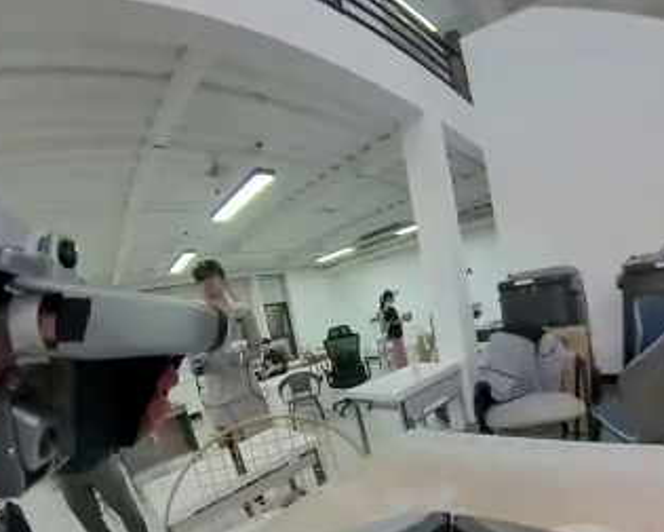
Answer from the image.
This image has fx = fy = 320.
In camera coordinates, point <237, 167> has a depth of 10.6 feet.
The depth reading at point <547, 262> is 7.4 feet.
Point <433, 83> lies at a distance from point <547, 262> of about 5.6 feet.
